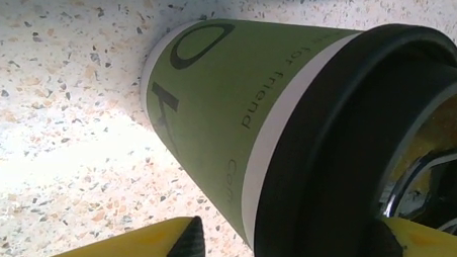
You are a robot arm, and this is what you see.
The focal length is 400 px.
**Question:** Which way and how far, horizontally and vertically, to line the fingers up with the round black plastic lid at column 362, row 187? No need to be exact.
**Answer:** Right: 0.02m, up: 0.02m.

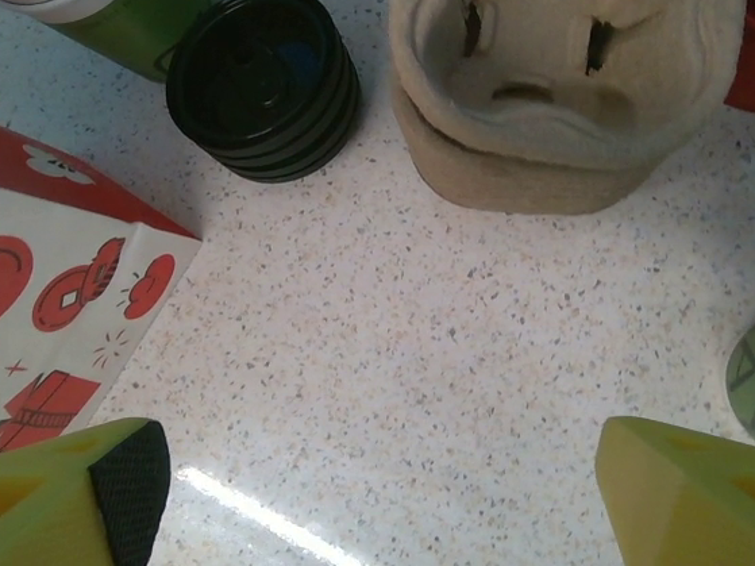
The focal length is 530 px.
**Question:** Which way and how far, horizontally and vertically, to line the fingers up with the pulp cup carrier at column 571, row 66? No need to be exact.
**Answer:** Right: 0.07m, up: 0.05m.

